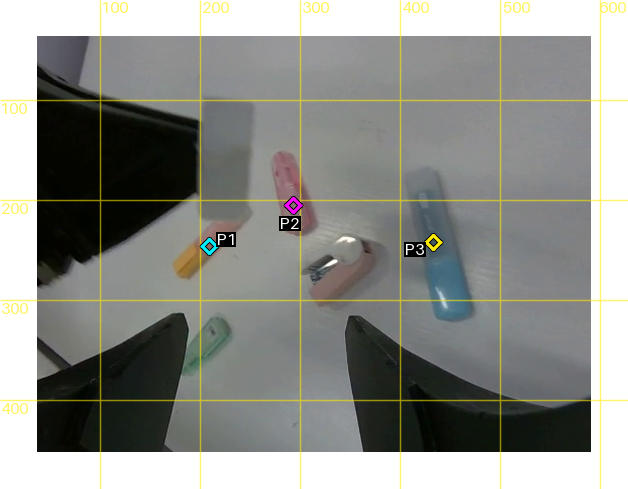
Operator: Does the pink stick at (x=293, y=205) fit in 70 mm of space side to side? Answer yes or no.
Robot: yes
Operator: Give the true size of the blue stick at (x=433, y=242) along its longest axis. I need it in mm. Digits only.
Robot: 119
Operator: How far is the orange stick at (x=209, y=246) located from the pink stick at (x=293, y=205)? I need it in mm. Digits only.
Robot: 114
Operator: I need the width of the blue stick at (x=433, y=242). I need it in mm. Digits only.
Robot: 25
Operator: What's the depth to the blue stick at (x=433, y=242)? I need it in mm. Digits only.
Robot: 291
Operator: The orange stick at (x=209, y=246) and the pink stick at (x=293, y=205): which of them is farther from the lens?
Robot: orange stick
